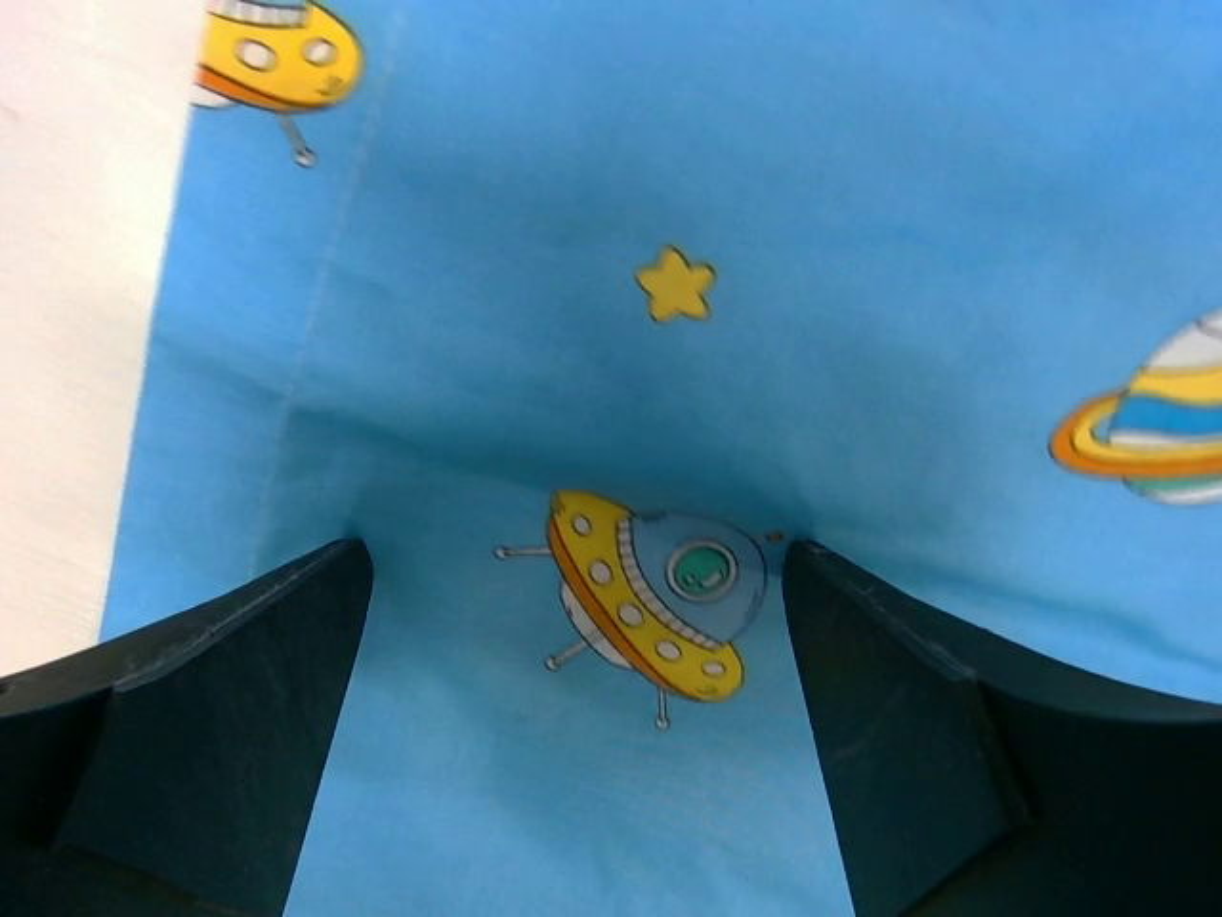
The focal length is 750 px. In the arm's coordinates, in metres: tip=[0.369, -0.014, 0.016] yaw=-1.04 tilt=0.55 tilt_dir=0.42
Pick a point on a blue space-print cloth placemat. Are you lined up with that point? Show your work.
Blue space-print cloth placemat: pixel (575, 304)
Spot straight below the gripper: (573, 555)
Offset right in the image ≈ 0.001 m
Offset up in the image ≈ 0.049 m
Image right, in the arm's axes = (cos(yaw), sin(yaw)) = (cos(-1.04), sin(-1.04)) = (0.506, -0.862)
Image up, in the arm's axes = (-sin(yaw), cos(yaw)) = (0.862, 0.506)
Move = offset right · image right + offset up · image up = 0.001 · (0.506, -0.862) + 0.049 · (0.862, 0.506) = (0.043, 0.024) m
New position = tip + move = (0.369, -0.014) + (0.043, 0.024) = (0.412, 0.010) m
Distance to move = √(0.043² + 0.024²) = 0.049 m
Lined up (within 0.02 m)? 0.049 ≥ 0.02, so no
